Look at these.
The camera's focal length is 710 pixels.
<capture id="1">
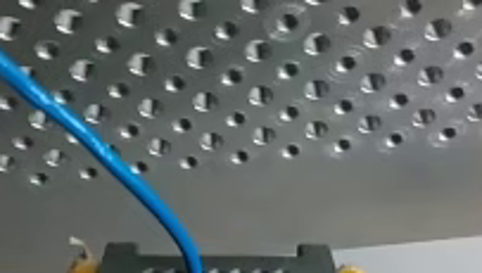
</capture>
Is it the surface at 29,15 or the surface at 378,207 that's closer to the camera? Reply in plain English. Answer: The surface at 29,15, it seems.
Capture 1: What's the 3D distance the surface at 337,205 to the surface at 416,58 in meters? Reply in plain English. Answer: Best guess: 0.079 m.
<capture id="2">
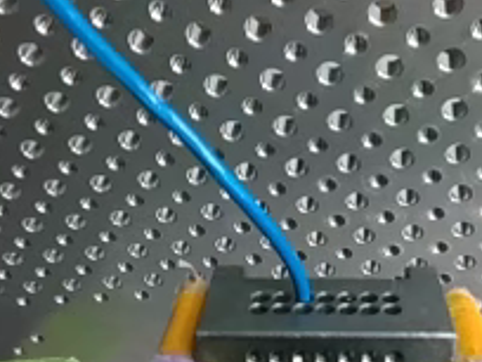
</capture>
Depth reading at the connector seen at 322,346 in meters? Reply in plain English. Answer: The depth is 0.111 m.
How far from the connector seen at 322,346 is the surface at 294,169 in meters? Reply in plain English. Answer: Approximately 0.166 m.
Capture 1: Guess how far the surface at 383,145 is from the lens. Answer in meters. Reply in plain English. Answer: Close to 0.283 m.
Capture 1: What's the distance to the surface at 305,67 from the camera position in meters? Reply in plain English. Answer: It's about 0.253 m away.
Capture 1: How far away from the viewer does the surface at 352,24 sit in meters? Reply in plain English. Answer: It's roughly 0.242 m from the lens.
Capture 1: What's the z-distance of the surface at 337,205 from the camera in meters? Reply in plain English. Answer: That's 0.305 m.
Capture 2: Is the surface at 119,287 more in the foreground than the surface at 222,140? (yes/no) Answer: No.
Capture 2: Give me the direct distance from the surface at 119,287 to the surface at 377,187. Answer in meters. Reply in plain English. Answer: It's about 0.137 m.
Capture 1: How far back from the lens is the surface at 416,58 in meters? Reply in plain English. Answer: Somewhere near 0.254 m.
